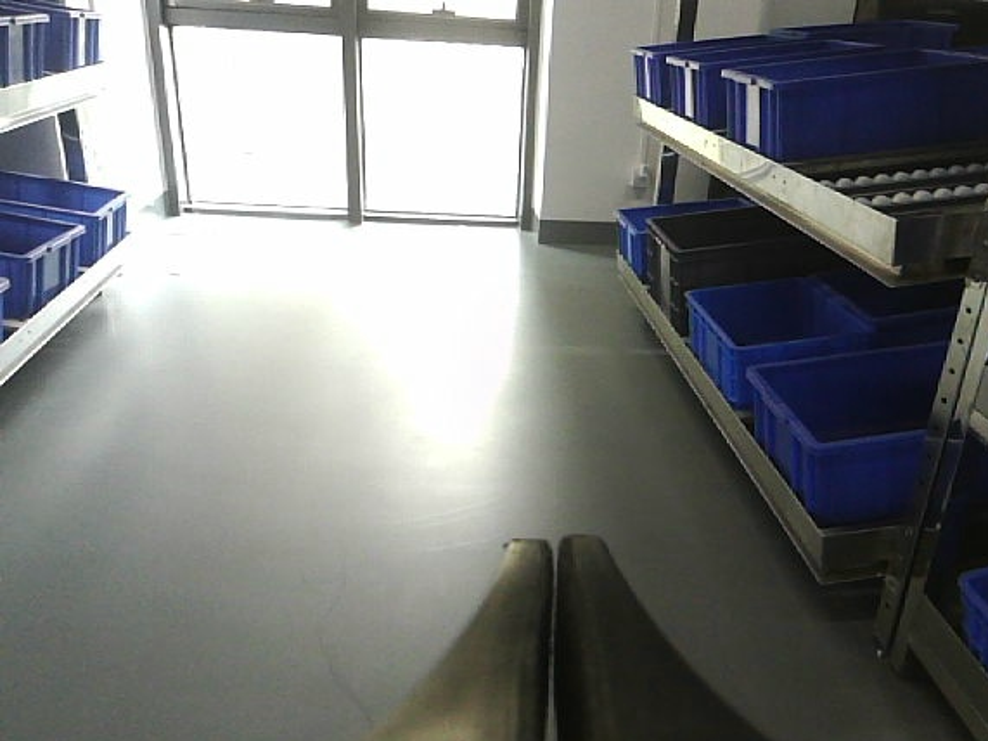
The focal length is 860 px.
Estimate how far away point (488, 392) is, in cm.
242.7
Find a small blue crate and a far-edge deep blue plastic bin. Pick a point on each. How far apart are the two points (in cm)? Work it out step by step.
Small blue crate: at (748, 324), depth ≈ 219.6 cm
Far-edge deep blue plastic bin: at (28, 260), depth ≈ 212.6 cm
Gap in the image plane ≈ 179.1 cm
Depth gap = 219.6 - 212.6 = 7.0 cm
Distance = √(gap in the image plane² + depth gap²) = √(179.1² + 7.0²) = 179.2 cm
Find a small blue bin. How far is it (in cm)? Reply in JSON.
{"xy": [840, 419], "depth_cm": 175.1}
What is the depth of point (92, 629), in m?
1.482
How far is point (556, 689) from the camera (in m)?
0.108
